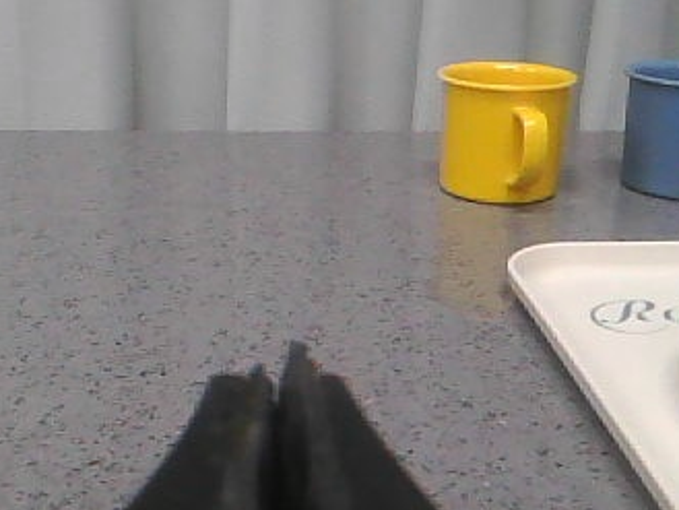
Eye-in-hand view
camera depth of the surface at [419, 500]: 0.090 m
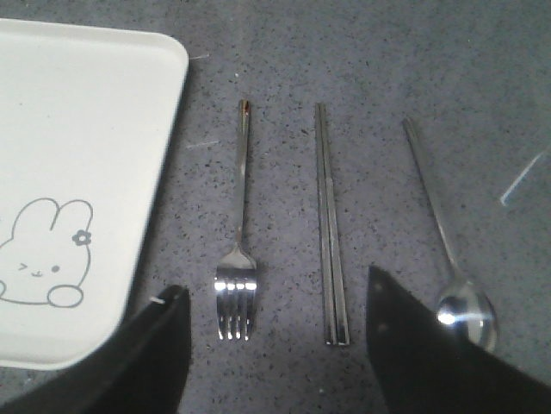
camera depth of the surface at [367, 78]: 0.362 m
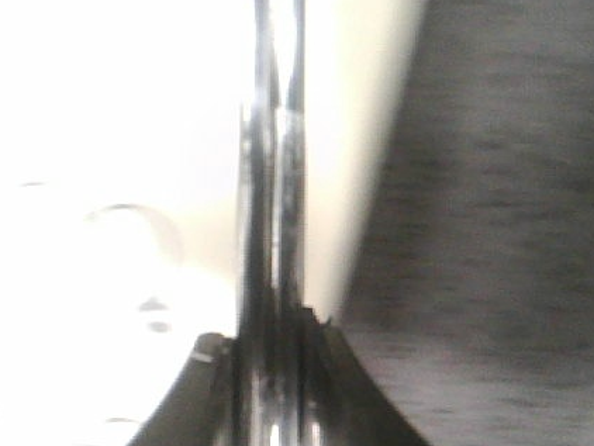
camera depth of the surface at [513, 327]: 0.177 m
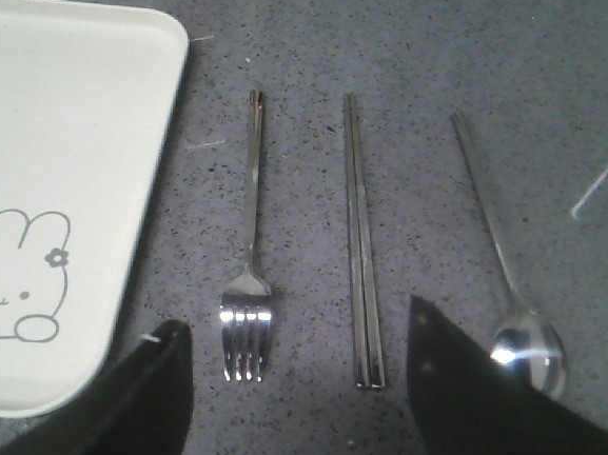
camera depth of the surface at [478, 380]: 0.085 m
